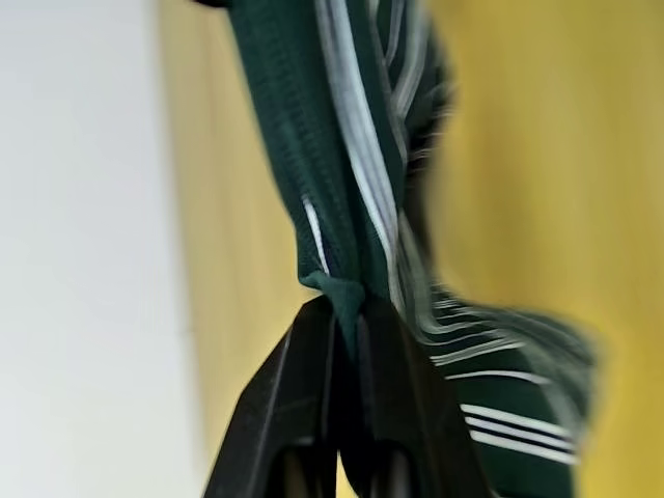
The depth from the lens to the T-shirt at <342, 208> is 87 millimeters.
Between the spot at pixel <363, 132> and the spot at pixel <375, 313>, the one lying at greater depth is the spot at pixel <363, 132>.
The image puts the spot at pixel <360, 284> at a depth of 83 millimeters.
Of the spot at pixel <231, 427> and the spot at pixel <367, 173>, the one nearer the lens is the spot at pixel <231, 427>.
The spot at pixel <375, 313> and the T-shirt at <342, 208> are 32 millimeters apart.
